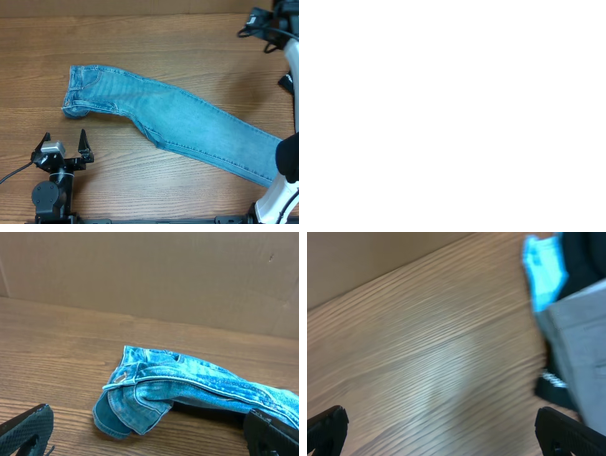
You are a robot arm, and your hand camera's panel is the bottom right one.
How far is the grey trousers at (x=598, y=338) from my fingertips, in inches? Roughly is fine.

11 inches

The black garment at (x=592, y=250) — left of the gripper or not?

no

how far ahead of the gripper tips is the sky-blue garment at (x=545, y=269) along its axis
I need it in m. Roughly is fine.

0.28 meters

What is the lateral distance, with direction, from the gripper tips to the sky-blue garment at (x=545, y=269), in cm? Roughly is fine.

right 17 centimeters

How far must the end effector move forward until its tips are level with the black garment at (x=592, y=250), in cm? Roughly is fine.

29 centimeters

